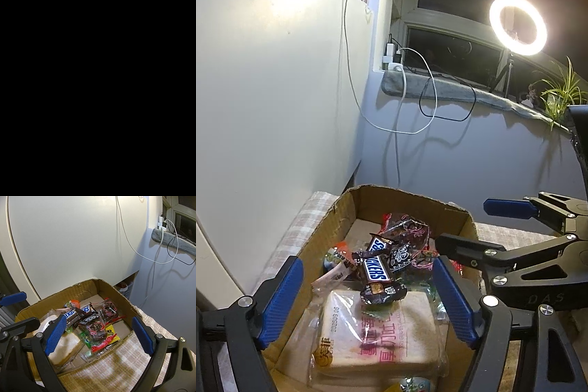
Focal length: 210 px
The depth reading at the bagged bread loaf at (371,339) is 0.146 m.
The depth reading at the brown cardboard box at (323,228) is 0.222 m.
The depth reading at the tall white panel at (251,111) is 0.159 m.
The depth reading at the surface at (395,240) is 0.260 m.
